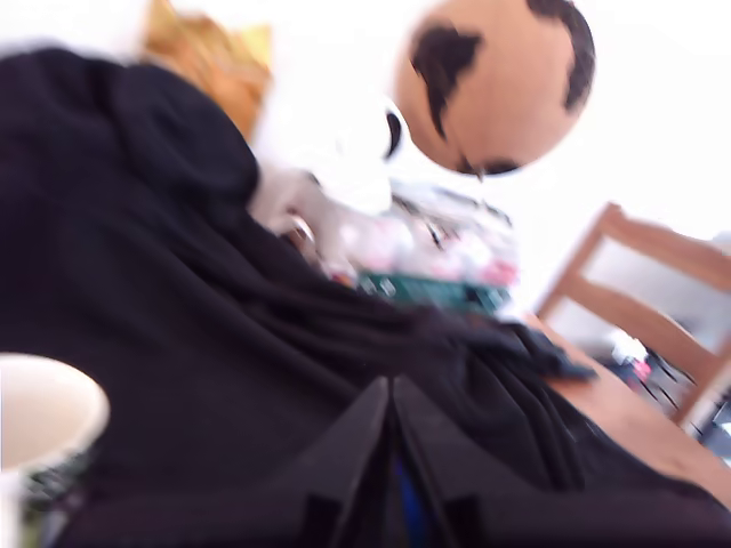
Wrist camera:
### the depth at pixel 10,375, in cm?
26.1

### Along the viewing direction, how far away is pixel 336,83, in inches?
30.0

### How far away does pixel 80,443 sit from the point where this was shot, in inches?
9.5

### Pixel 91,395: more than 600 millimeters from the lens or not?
No

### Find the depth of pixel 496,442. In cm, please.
42.0

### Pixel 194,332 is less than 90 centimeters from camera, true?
Yes

